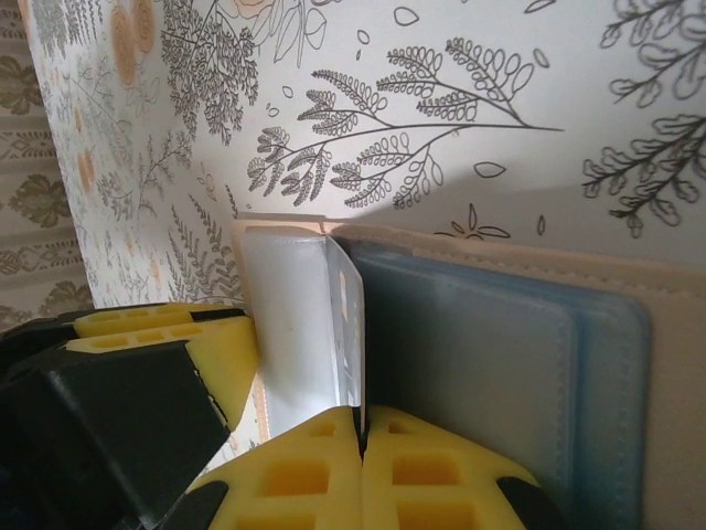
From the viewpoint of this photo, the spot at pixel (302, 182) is 13.0cm away.
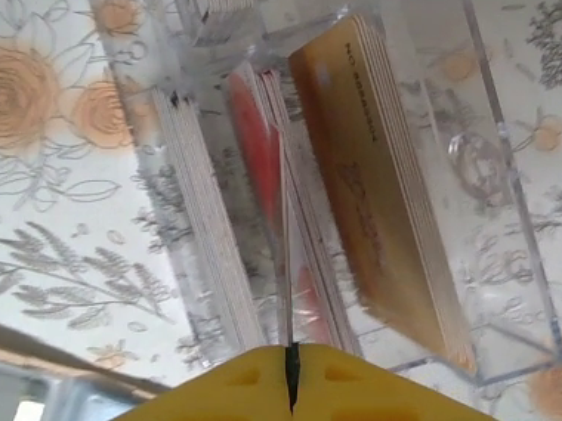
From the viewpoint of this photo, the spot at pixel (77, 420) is 23.0cm away.
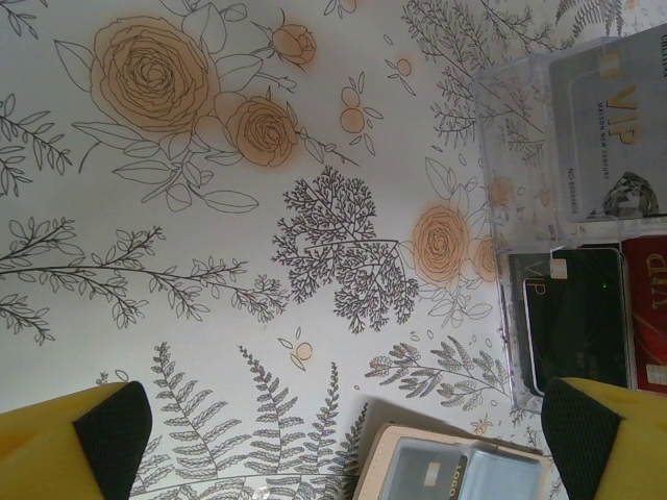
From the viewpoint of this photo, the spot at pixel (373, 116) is 18.6cm away.
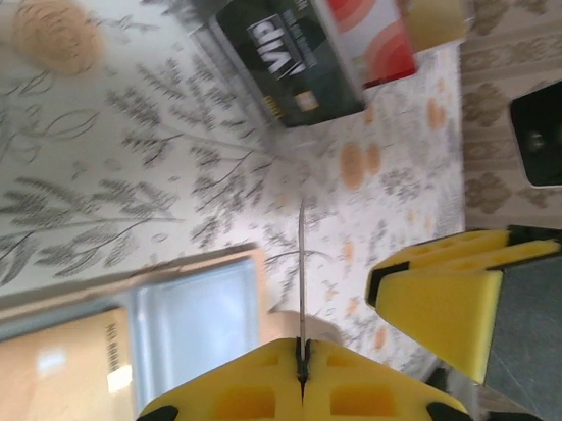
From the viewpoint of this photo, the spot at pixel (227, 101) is 20.9cm away.
